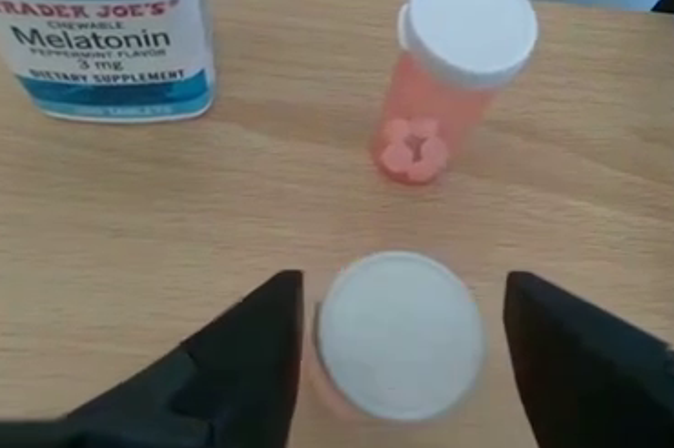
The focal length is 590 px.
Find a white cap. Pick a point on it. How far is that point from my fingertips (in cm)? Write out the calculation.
Where the fingertips would meet: pixel (418, 291), depth ≈ 10.9 cm
White cap: pixel (398, 326), depth ≈ 8.8 cm
Ahead = object depth - fingertip depth = 8.8 - 10.9 = -2.1 cm
Right of the fingertips ≈ -0.5 cm
Down from the fingertips ≈ 0.2 cm
Distance = √(ahead² + right² + down²) = √((-2.1)² + (-0.5)² + 0.2²) = 2.2 cm
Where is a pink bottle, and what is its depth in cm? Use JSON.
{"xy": [465, 13], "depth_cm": 11.6}
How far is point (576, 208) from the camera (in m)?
0.18
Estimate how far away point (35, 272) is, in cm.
14.7
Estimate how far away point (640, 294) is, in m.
0.17
